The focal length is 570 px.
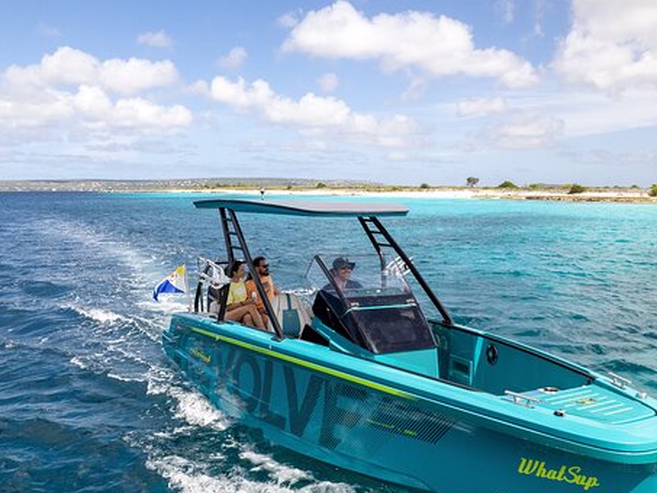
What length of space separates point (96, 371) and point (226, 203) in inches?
165

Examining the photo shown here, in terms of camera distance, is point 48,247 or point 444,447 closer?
point 444,447

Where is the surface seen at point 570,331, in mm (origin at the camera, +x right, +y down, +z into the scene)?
(5037, 1777, 11997)

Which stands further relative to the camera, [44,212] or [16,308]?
[44,212]

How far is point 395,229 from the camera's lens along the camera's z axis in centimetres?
4392

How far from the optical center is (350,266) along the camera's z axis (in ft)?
23.2

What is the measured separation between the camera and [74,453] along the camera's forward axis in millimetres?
6660

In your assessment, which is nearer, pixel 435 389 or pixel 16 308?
pixel 435 389

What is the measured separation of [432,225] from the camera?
156ft

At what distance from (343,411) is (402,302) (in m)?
1.64

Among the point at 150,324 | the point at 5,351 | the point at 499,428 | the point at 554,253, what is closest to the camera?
the point at 499,428

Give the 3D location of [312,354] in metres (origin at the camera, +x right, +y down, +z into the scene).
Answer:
(-0.16, 1.11, 5.81)

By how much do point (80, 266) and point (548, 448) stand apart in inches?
809

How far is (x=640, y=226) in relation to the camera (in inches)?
1690

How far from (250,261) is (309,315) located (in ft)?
4.26

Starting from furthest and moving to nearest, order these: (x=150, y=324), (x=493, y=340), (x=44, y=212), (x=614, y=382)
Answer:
(x=44, y=212)
(x=150, y=324)
(x=493, y=340)
(x=614, y=382)

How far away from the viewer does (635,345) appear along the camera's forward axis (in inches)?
426

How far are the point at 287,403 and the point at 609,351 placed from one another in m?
6.97

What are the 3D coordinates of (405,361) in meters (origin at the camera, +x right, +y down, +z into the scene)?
(0.84, 1.27, 6.27)

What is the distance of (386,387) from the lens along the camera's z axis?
5.20 meters

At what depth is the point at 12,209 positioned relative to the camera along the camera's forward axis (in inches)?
3011

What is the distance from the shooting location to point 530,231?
134 feet

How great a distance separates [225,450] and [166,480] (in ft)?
2.85
